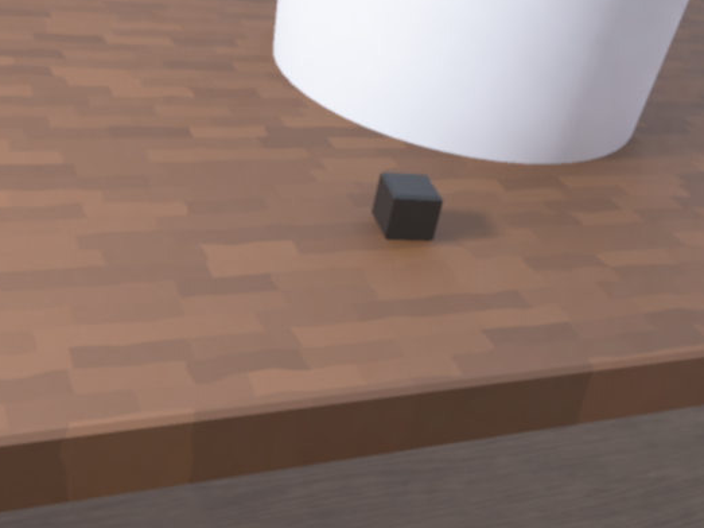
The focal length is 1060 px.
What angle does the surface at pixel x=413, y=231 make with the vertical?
0 deg
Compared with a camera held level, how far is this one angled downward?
31 deg
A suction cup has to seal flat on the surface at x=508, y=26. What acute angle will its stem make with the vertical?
86 deg
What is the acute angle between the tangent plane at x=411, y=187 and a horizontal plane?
0 deg
